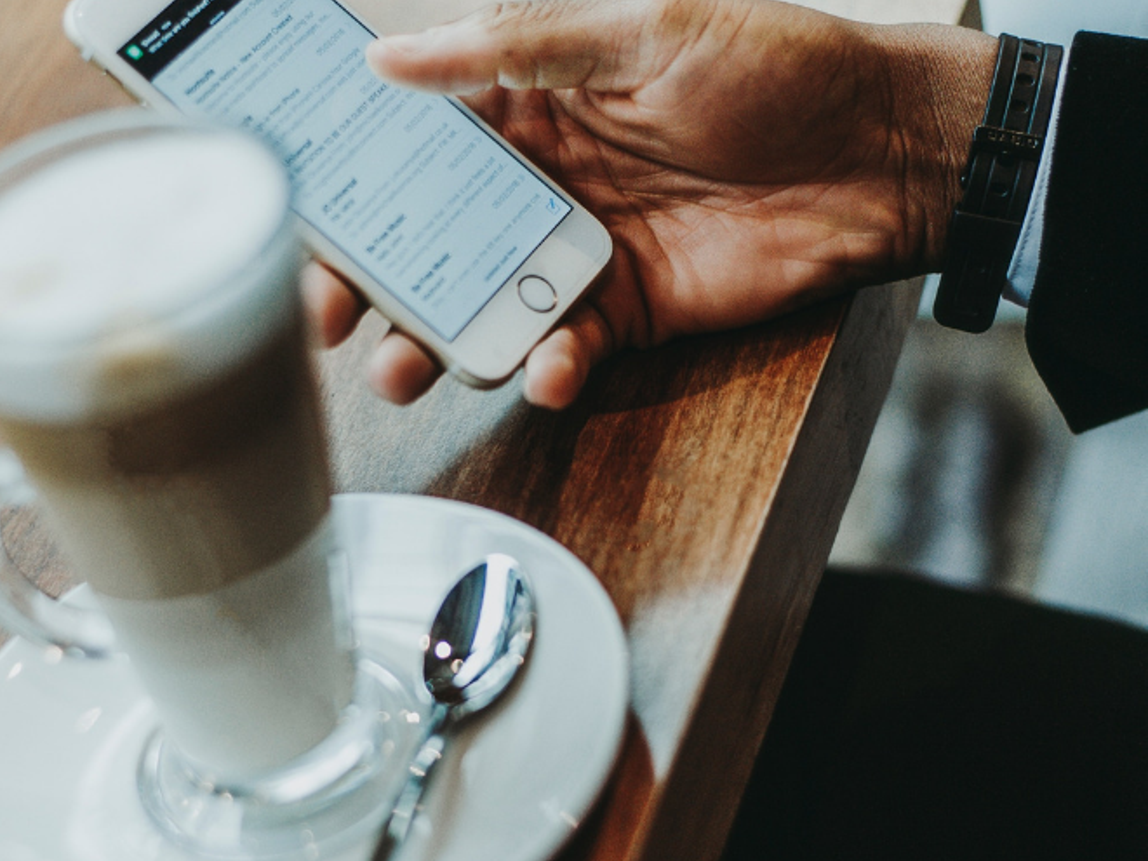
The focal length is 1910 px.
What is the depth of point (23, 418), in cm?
33.7
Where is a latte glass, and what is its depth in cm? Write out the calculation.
Pixel: (166, 467)
Opposite edges: (56, 127), (296, 858)
Apparent span = √((296 - 56)² + (858 - 127)²) = 769 px
Physical span ≈ 14.2 cm
Distance from the camera = focal length · physical span / apparent span = 1910 · 14.2 / 769 = 35.3 cm
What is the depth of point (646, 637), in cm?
39.9
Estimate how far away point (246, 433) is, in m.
0.348
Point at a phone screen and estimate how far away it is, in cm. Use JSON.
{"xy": [352, 134], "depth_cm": 47.4}
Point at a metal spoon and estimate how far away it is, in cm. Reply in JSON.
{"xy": [458, 691], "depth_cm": 38.7}
